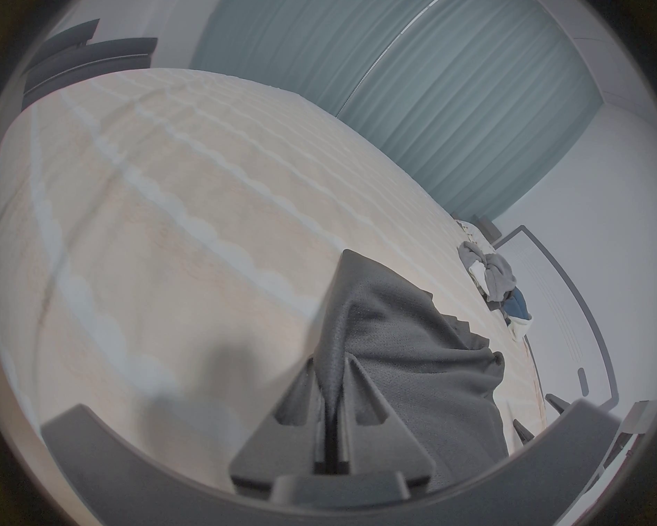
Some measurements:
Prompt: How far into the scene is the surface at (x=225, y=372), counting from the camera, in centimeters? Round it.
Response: 7 centimeters

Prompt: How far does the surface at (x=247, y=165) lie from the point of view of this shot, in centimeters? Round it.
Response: 16 centimeters

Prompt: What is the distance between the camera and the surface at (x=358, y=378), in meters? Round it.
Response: 0.07 meters

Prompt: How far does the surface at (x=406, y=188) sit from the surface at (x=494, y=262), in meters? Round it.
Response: 0.40 meters

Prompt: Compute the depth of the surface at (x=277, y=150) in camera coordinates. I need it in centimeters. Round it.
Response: 22 centimeters

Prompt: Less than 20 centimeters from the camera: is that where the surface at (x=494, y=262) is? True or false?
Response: False

